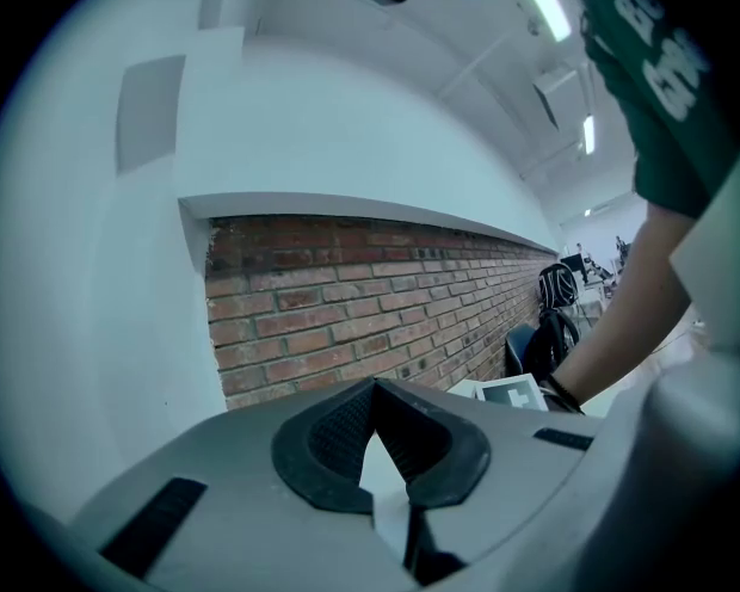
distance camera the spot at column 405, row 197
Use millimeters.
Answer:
Roughly 544 millimeters.
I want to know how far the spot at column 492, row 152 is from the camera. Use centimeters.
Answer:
Roughly 152.9 centimeters.
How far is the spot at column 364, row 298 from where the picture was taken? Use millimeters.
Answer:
Roughly 572 millimeters.
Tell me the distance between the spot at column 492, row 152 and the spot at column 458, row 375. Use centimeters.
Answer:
Roughly 243.3 centimeters.
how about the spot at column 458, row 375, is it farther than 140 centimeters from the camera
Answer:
No.
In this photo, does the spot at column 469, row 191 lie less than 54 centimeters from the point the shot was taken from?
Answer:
No.
